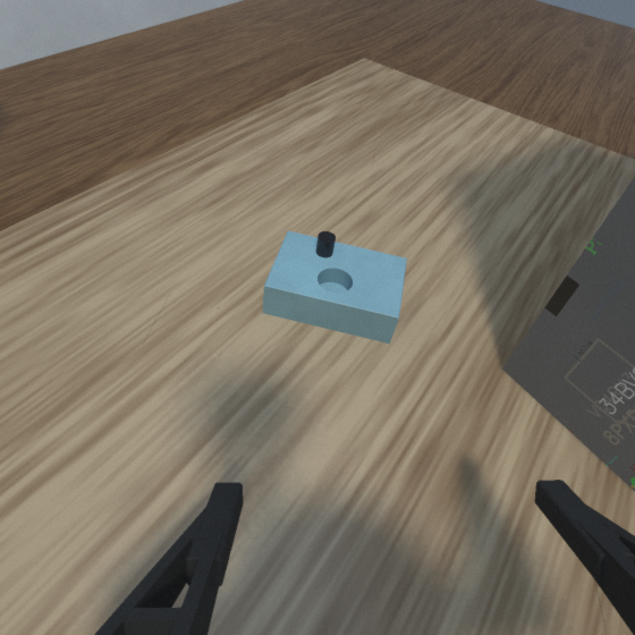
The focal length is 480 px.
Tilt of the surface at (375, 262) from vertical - 90 degrees
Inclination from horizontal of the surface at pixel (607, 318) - 90 degrees
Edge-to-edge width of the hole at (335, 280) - 1.8 cm
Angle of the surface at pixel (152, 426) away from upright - 90 degrees
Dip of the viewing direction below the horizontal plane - 47 degrees
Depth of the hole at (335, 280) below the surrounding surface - 1.0 cm
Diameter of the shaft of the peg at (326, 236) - 0.9 cm
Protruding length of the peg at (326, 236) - 1.0 cm
